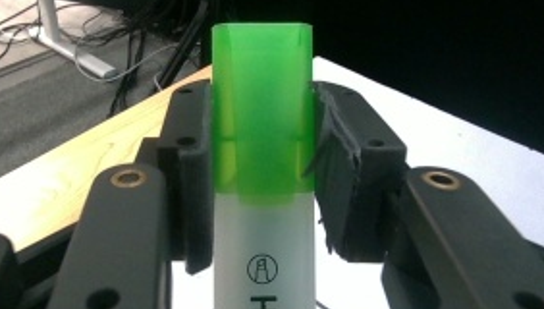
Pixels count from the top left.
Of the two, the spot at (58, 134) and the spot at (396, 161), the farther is the spot at (58, 134).
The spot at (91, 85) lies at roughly 67 inches from the camera.
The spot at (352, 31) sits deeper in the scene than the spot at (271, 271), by 41 inches.
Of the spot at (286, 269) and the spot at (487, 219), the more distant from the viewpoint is the spot at (286, 269).
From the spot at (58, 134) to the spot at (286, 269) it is 61 inches.
